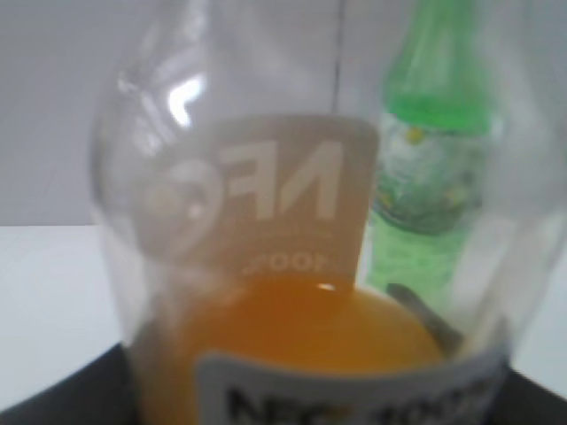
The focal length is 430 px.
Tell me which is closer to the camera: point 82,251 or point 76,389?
point 76,389

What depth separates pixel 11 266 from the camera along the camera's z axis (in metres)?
0.34

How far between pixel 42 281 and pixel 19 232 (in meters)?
0.08

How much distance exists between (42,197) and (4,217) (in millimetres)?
43

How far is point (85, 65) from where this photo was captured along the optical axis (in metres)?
0.35

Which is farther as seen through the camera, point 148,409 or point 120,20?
point 120,20

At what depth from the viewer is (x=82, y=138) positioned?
1.227ft

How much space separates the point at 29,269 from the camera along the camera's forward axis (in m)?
0.34

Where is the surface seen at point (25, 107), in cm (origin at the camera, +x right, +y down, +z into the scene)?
(-21.4, -7.6, 35.9)

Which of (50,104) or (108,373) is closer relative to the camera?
(108,373)

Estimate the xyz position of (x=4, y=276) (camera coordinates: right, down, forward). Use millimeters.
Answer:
(-210, 57, 328)

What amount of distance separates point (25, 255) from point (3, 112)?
4.67 inches

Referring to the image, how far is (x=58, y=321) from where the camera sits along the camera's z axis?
0.951 ft

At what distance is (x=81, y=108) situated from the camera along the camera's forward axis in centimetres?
36.2

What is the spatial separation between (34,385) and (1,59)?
0.25 metres

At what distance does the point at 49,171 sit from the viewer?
1.266ft

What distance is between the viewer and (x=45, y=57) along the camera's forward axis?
34.2 centimetres
